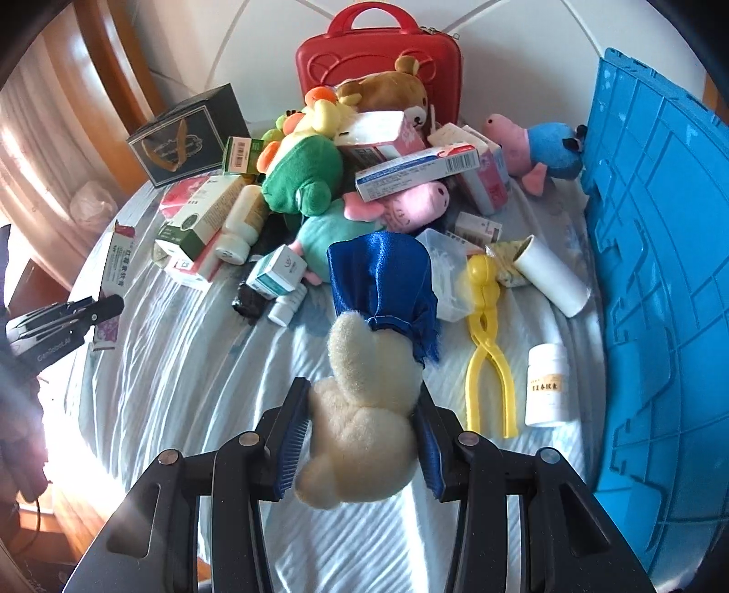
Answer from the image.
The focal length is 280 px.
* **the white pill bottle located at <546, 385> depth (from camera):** 21.3 cm.
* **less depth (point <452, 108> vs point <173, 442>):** Point <173, 442>.
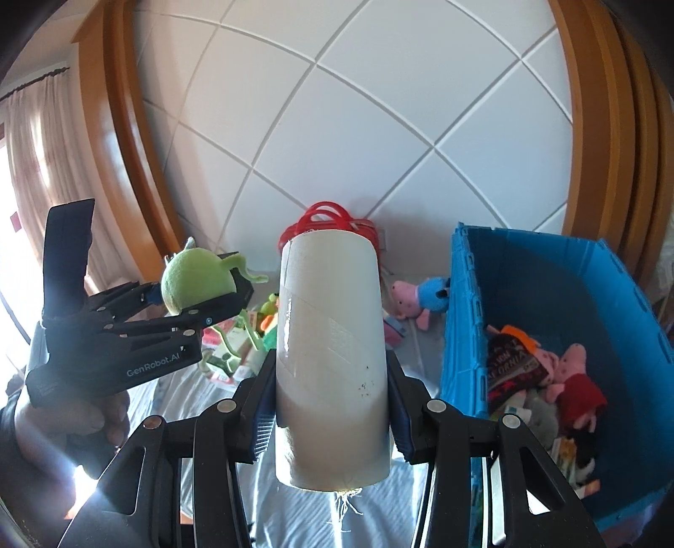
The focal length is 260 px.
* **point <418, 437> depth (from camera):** 6.9 cm.
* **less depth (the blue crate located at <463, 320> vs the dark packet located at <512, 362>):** The blue crate.
